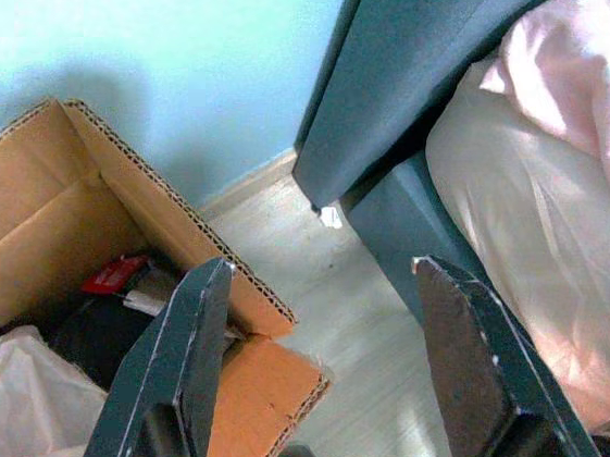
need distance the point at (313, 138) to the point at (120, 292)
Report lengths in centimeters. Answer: Roughly 32.4 cm
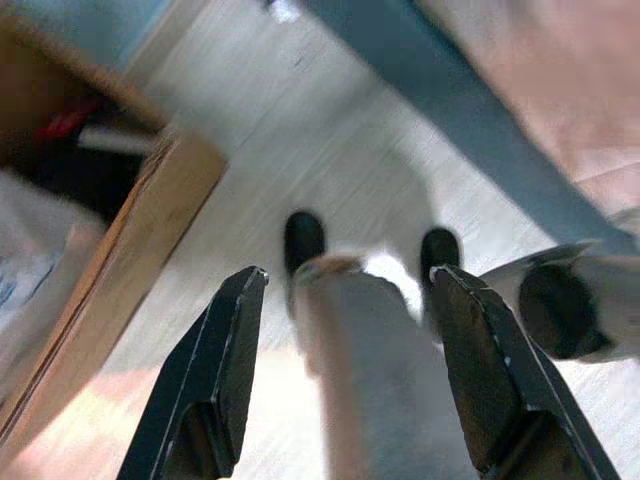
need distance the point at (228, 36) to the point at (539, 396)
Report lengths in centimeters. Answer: Roughly 68.5 cm
